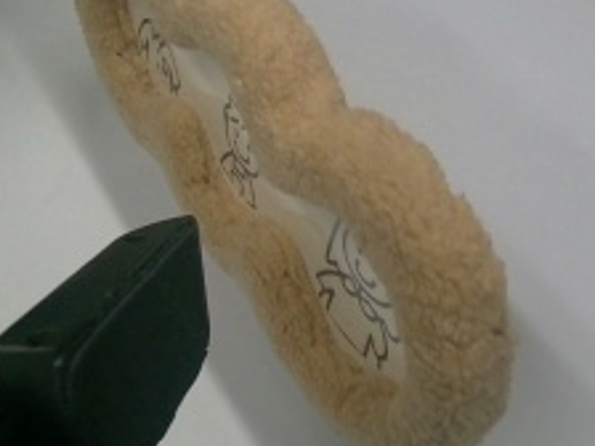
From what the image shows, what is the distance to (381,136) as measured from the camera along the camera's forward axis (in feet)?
0.546

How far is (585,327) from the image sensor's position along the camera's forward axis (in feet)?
0.858

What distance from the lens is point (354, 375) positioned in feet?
0.741

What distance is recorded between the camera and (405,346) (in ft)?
0.536

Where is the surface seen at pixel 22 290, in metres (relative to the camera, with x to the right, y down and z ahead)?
(-0.122, 0.030, 0.287)

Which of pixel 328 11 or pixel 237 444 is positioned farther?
pixel 328 11

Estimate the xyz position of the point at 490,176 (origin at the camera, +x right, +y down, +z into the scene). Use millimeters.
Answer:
(107, -26, 307)

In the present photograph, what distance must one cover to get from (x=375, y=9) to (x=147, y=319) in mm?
343

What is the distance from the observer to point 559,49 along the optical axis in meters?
0.355

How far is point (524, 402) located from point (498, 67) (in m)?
0.208

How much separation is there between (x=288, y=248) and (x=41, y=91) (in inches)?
7.55

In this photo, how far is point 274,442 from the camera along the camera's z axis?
246 mm

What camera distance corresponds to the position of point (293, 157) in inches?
6.96

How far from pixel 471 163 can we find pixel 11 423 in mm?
281

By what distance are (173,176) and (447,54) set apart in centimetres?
18.7

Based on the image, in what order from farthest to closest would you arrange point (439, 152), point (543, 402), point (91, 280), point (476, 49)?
point (476, 49), point (439, 152), point (543, 402), point (91, 280)

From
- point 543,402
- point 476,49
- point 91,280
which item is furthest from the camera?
point 476,49

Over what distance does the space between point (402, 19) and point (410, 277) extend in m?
0.269

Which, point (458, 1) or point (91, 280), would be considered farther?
point (458, 1)

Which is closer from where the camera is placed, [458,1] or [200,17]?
[200,17]

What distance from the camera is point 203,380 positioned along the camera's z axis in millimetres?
261

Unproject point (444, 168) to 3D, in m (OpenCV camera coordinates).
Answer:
(0.082, -0.030, 0.311)

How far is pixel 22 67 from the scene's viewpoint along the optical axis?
35.7 centimetres
